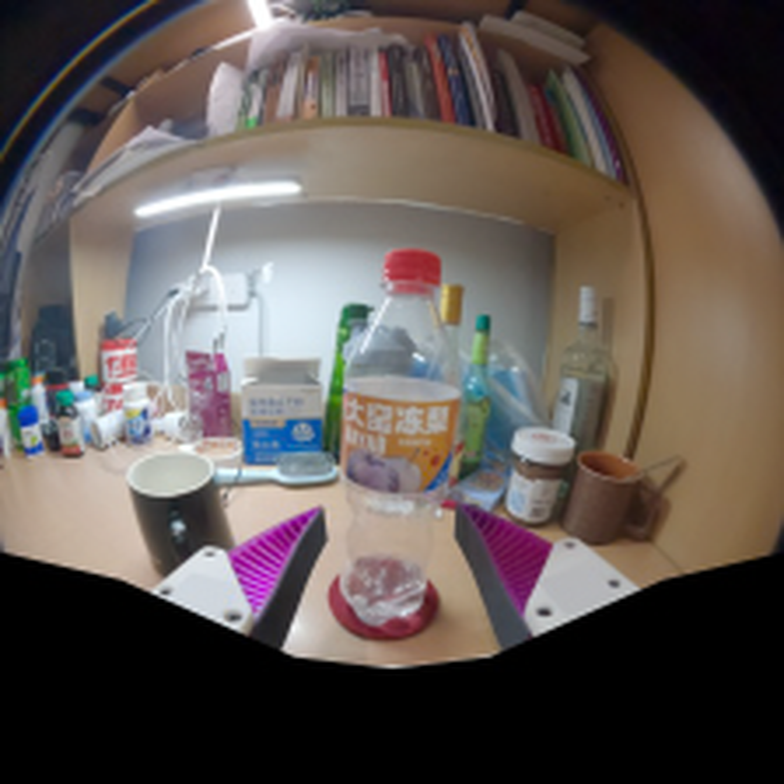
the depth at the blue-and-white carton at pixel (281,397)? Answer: approx. 17.3 inches
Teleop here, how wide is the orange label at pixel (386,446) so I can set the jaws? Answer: approx. 2.0 inches
